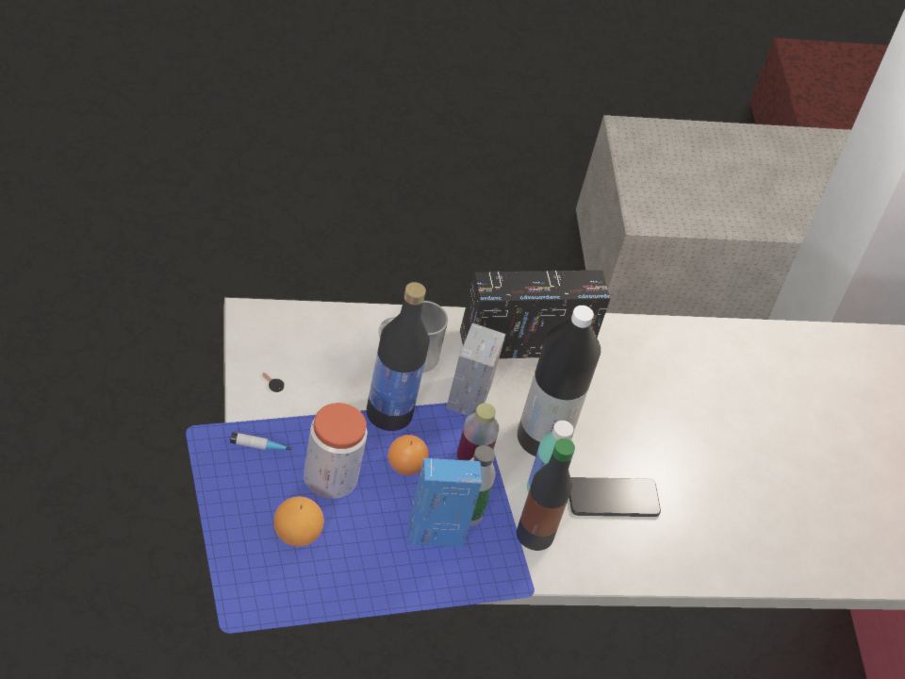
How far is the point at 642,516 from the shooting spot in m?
2.961

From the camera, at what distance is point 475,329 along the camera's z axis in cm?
297.5

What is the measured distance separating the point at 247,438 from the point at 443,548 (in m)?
0.351

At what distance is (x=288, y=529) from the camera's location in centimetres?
278.1

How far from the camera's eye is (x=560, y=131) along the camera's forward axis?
4667 mm

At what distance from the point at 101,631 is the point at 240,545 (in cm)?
88.1

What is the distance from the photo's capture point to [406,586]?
9.231 ft

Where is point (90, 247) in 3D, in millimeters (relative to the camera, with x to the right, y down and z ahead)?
(-807, -205, 4188)

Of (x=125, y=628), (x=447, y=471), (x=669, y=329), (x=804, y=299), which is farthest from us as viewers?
(x=804, y=299)

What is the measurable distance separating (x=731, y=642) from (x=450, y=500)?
1221 mm

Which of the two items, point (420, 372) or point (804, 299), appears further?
point (804, 299)

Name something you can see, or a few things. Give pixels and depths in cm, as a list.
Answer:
- key [274, 383]: 301.4 cm
- bottle [547, 499]: 278.7 cm

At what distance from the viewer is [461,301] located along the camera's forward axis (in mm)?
4258

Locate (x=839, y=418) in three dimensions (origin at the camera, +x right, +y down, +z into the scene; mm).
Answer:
(651, 132, 3158)

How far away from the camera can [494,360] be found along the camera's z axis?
2941 millimetres

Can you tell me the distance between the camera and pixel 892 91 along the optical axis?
11.351 feet

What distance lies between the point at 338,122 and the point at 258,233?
0.429 m
